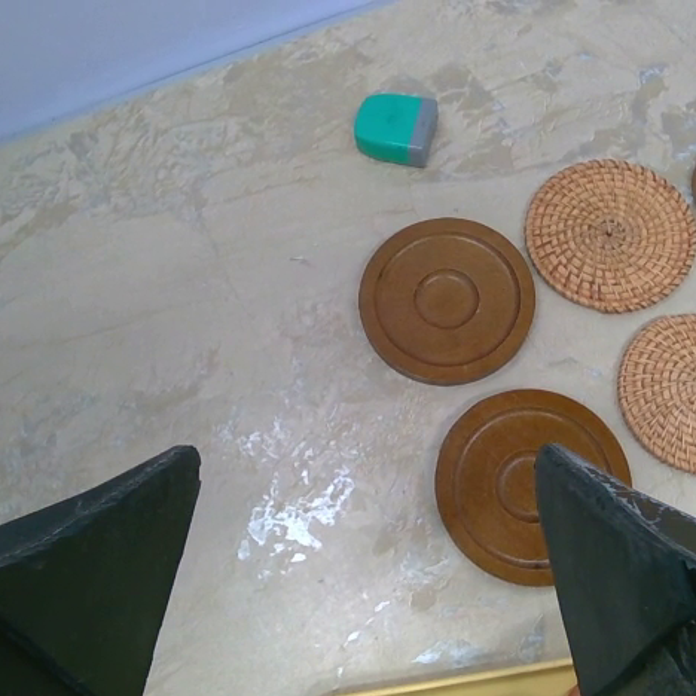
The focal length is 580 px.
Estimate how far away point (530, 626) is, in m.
0.313
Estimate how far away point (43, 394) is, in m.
0.376
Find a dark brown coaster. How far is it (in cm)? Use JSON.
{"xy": [490, 449], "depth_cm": 33.4}
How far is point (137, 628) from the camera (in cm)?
11.1
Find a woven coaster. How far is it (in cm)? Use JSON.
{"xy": [609, 229], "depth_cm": 37.0}
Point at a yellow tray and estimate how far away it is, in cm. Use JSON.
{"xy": [536, 687], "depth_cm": 30.1}
